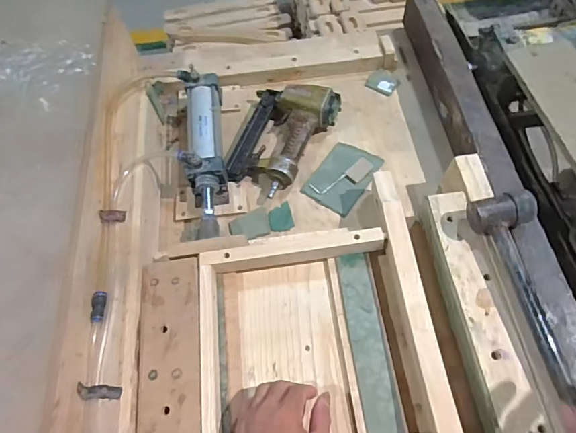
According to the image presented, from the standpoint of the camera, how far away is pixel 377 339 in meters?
0.560

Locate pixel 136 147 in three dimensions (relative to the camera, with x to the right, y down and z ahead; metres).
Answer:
(-0.251, -0.114, 0.665)

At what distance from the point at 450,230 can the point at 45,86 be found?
2.159 ft

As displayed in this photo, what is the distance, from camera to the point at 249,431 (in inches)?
17.84

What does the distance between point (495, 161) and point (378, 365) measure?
0.357 m

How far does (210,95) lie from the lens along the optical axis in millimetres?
722

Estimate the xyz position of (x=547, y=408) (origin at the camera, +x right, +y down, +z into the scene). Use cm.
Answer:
(30.4, 22.4, 47.0)

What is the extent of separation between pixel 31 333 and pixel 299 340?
0.336 m

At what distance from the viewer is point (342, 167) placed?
0.720 m

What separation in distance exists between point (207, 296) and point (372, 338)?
0.238 meters

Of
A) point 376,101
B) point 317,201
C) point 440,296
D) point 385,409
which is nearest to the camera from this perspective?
point 385,409

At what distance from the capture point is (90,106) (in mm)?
623

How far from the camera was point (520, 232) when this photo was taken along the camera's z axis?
1.855 ft

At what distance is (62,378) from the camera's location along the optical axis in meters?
0.461

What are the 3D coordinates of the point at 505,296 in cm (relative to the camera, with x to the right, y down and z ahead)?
(28.9, 10.6, 53.2)

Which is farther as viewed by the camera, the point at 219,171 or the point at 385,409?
the point at 219,171

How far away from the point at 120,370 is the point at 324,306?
0.940 ft

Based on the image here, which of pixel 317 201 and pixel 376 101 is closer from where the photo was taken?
pixel 317 201

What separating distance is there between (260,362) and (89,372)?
21.8 centimetres

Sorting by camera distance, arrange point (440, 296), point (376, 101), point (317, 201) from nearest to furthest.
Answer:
point (440, 296) < point (317, 201) < point (376, 101)

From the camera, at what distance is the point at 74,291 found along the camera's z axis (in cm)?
50.5

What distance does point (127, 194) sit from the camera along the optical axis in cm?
62.2

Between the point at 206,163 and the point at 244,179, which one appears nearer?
the point at 206,163
